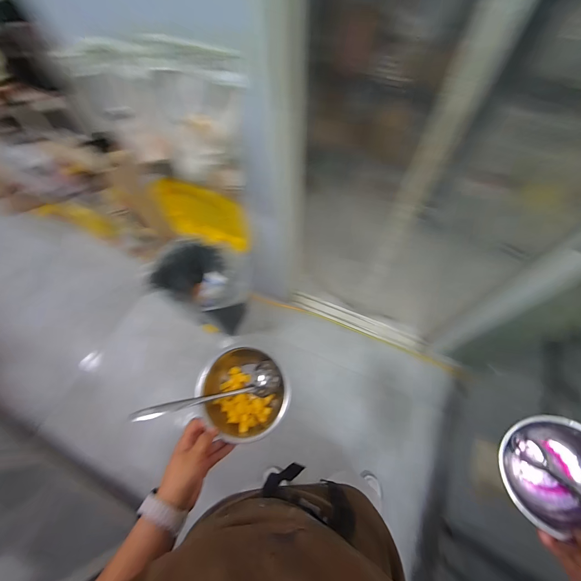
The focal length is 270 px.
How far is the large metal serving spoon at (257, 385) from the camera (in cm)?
48.7
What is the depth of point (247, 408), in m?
0.469
